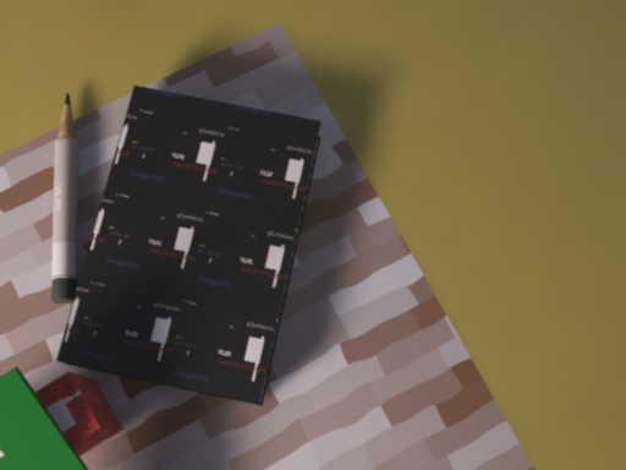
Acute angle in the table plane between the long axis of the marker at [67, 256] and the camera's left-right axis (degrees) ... 87
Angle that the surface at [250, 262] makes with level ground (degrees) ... 0
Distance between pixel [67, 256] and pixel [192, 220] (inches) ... 3
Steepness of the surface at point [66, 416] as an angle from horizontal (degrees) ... 0
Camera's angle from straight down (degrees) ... 14
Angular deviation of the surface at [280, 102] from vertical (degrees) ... 90
